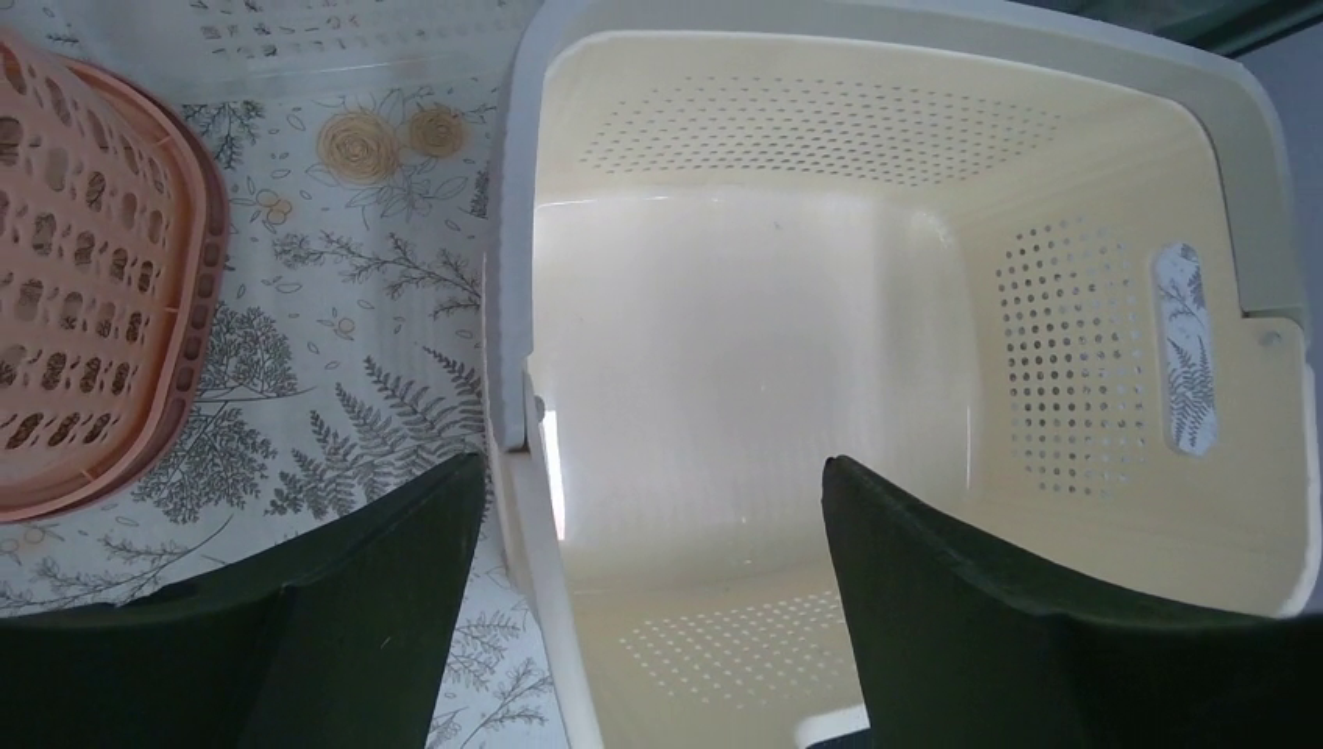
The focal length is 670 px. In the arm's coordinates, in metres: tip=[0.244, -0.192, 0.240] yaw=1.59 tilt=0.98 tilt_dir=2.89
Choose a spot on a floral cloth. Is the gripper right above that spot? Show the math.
Floral cloth: at (337, 406)
Where the gripper would land: (499, 439)
Gap right in the picture ≈ -0.081 m
Gap up in the picture ≈ 0.017 m
Picture right, in the arm's axes = (cos(yaw), sin(yaw)) = (cos(1.59), sin(1.59)) = (-0.019, 1.000)
Picture up, in the arm's axes = (-sin(yaw), cos(yaw)) = (-1.000, -0.019)
Move = gap right * picture right + gap up * picture up = -0.081 * (-0.019, 1.000) + 0.017 * (-1.000, -0.019) = (-0.015, -0.081) m
New position = tip + move = (0.244, -0.192) + (-0.015, -0.081) = (0.229, -0.273) m
Distance to move = sqrt((-0.015)^2 + (-0.081)^2) = 0.082 m
Lined up (within 0.02 m)? 0.082 >= 0.02, so no
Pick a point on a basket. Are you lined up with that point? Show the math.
Basket: at (117, 225)
Where the gripper would land: (499, 439)
Gap right in the picture ≈ -0.156 m
Gap up in the picture ≈ 0.084 m
Picture right, in the arm's axes = (cos(yaw), sin(yaw)) = (cos(1.59), sin(1.59)) = (-0.019, 1.000)
Picture up, in the arm's axes = (-sin(yaw), cos(yaw)) = (-1.000, -0.019)
Move = gap right * picture right + gap up * picture up = -0.156 * (-0.019, 1.000) + 0.084 * (-1.000, -0.019) = (-0.081, -0.158) m
New position = tip + move = (0.244, -0.192) + (-0.081, -0.158) = (0.163, -0.350) m
Distance to move = sqrt((-0.081)^2 + (-0.158)^2) = 0.178 m
Lined up (within 0.02 m)? 0.178 >= 0.02, so no
